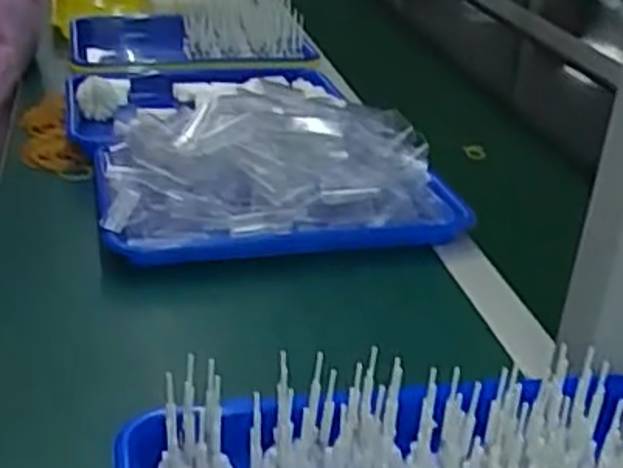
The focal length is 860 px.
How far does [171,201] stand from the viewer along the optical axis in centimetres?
76.6

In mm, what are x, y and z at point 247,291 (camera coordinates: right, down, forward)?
(-56, 51, 754)

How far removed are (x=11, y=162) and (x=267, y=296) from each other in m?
0.385

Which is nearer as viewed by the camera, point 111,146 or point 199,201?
point 199,201

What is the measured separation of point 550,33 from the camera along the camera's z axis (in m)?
2.032

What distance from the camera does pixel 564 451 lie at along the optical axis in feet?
1.477

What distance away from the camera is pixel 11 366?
1039 mm

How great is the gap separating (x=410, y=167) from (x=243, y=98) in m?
0.175

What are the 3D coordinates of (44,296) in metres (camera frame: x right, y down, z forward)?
(-0.311, 0.073, 0.996)

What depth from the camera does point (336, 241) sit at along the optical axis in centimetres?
77.6

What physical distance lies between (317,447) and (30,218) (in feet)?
2.035

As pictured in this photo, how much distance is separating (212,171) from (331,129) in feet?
0.445

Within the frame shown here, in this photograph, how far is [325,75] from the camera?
3.936 feet

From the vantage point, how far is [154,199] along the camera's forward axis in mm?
775

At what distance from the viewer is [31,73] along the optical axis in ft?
3.979

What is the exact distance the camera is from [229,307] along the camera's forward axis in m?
0.767

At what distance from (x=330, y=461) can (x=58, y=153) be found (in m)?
0.610

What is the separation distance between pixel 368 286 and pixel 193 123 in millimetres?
232

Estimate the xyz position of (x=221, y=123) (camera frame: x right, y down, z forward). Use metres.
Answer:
(-0.085, -0.103, 0.817)
